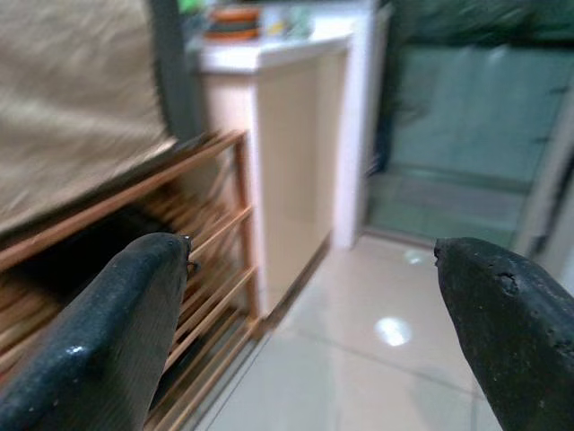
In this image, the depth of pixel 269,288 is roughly 924 mm.
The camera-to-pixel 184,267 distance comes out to 81 mm.
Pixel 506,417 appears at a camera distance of 70 mm.
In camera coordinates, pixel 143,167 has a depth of 521 mm.
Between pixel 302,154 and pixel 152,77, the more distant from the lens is pixel 302,154.
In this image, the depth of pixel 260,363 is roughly 966 mm.
